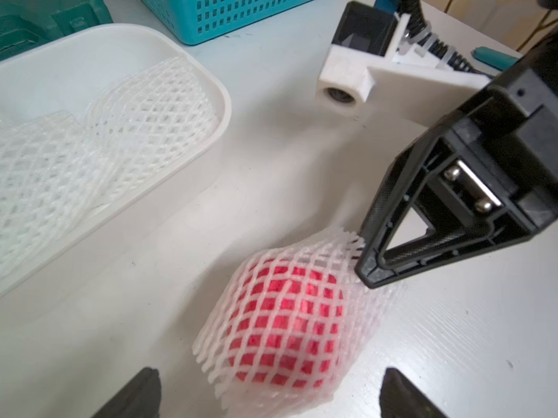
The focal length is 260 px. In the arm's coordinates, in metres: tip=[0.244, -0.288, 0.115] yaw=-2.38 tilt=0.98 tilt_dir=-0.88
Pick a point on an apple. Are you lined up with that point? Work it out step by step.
Apple: at (283, 312)
Where the gripper would land, going straight down: (262, 382)
Offset right in the picture ~ 0.009 m
Offset up in the picture ~ 0.030 m
Picture right, in the arm's axes = (cos(yaw), sin(yaw)) = (cos(-2.38), sin(-2.38)) = (-0.724, -0.690)
Picture up, in the arm's axes = (-sin(yaw), cos(yaw)) = (0.690, -0.724)
Move = offset right * picture right + offset up * picture up = 0.009 * (-0.724, -0.690) + 0.030 * (0.690, -0.724) = (0.014, -0.028) m
Goal = tip + move = (0.244, -0.288) + (0.014, -0.028) = (0.258, -0.316) m
Distance to move = sqrt(0.014**2 + (-0.028)**2) = 0.031 m
Lined up (within 0.02 m)? 0.031 >= 0.02, so no
